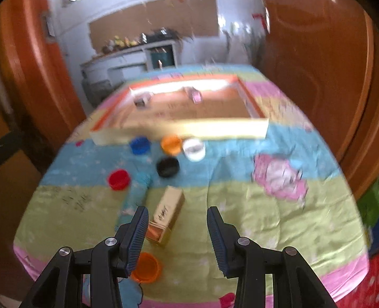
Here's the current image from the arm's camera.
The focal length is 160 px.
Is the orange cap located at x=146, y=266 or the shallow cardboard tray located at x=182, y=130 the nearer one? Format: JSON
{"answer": "orange cap"}

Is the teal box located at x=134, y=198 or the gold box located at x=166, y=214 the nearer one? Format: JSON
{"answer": "gold box"}

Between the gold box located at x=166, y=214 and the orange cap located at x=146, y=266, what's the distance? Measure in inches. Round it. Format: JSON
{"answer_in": 2}

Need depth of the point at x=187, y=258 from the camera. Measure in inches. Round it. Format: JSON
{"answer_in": 5}

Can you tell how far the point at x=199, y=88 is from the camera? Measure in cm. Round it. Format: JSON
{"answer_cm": 41}

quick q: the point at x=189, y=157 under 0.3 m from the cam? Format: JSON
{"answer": true}

